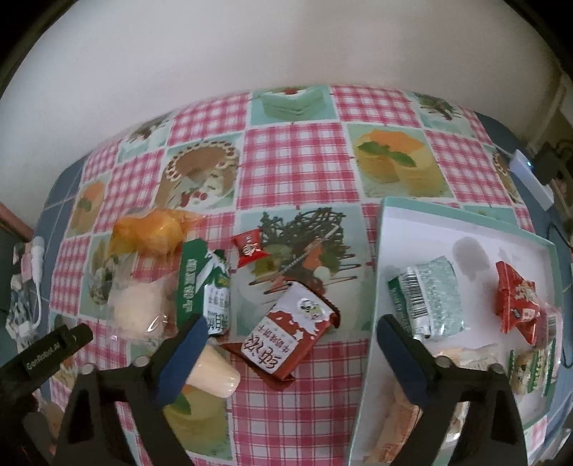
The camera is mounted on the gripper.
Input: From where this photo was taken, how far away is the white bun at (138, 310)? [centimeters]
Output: approx. 14.2 centimeters
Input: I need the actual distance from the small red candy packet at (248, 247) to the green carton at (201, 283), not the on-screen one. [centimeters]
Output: approx. 5.0 centimeters
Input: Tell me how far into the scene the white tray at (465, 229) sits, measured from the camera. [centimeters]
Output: approx. 17.1 centimeters
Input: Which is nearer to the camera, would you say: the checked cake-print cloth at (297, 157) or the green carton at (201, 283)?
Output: the green carton
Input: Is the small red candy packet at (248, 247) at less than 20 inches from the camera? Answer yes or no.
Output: yes
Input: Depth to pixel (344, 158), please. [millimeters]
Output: approx. 221 millimeters
